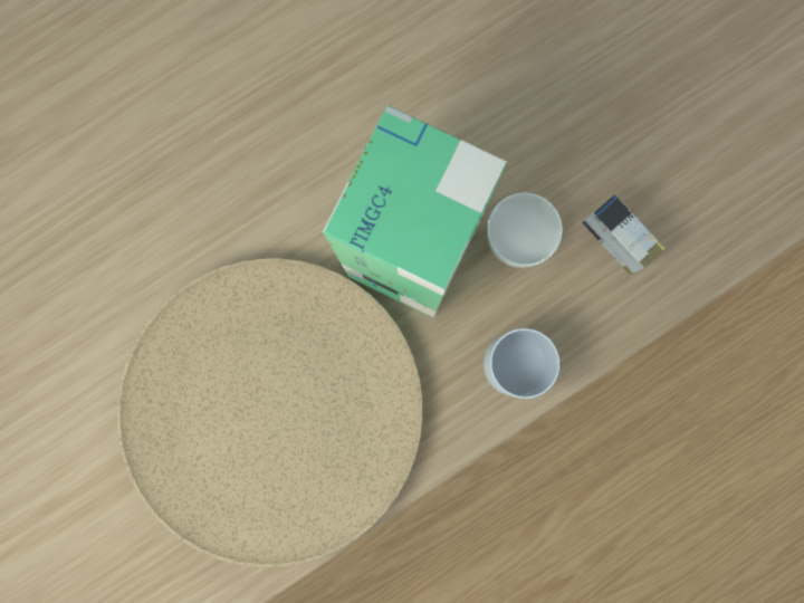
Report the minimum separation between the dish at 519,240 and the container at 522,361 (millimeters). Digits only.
57
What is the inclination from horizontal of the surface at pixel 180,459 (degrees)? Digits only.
18
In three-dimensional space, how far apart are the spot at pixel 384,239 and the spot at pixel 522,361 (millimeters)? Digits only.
252
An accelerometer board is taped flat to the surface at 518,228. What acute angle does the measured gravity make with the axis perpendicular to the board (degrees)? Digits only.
0
